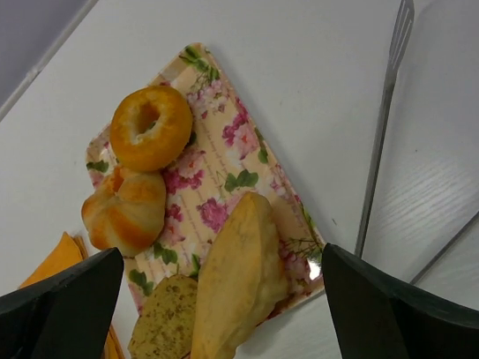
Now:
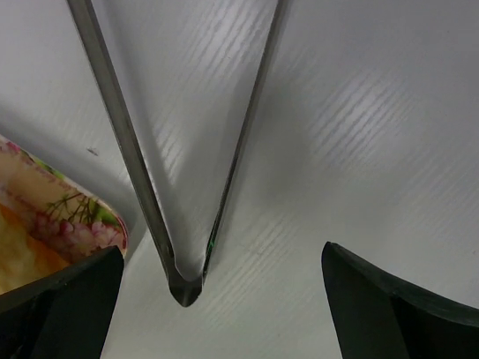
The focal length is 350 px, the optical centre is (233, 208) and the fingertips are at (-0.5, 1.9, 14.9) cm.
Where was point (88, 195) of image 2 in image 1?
[322, 242]
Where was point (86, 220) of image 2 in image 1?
[305, 258]
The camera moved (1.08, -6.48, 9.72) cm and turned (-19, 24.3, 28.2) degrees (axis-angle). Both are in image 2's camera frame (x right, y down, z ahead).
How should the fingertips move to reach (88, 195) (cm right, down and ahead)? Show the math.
Same point in image 1: (322, 242)
Lens distortion: small
Without the rotation = (322, 242) rotated by (19, -24.3, -28.2) degrees = (152, 117)
Parallax in y = 117 − 195 = -78 px
Pixels from centre = 117 − 208 = -91 px
Depth = (focal length × move down − pixels from centre × move ahead) / parallax = (350 × (-6.48) − (-91) × 9.72) / (-78) = (-2268 − (-884.52)) / (-78) = -1383.48 / (-78) = 17.7 cm
Right of the camera = (x − centre x) × depth / focal length = (88 − 233) × 17.7 / 350 = -7.3 cm
Down from the camera = (y − centre y) × depth / focal length = (195 − 208) × 17.7 / 350 = -0.7 cm
From the fingertips = (right, down, depth) − fingertips = (-7.3, -0.7, 17.7) − (-0.5, 1.9, 14.9) = (-6.8, -2.6, 2.8) cm
Would the fingertips close on that exact spot? no
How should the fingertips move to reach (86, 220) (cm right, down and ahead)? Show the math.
Same point in image 1: (305, 258)
Lens distortion: small
Without the rotation = (305, 258) rotated by (19, -24.3, -28.2) degrees = (145, 140)
Parallax in y = 140 − 220 = -80 px
Pixels from centre = 140 − 208 = -68 px
Depth = (focal length × move down − pixels from centre × move ahead) / parallax = (350 × (-6.48) − (-68) × 9.72) / (-80) = (-2268 − (-660.96)) / (-80) = -1607.04 / (-80) = 20.1 cm
Right of the camera = (x − centre x) × depth / focal length = (86 − 233) × 20.1 / 350 = -8.4 cm
Down from the camera = (y − centre y) × depth / focal length = (220 − 208) × 20.1 / 350 = 0.7 cm
From the fingertips = (right, down, depth) − fingertips = (-8.4, 0.7, 20.1) − (-0.5, 1.9, 14.9) = (-7.9, -1.2, 5.2) cm
Would the fingertips close on that exact spot? no
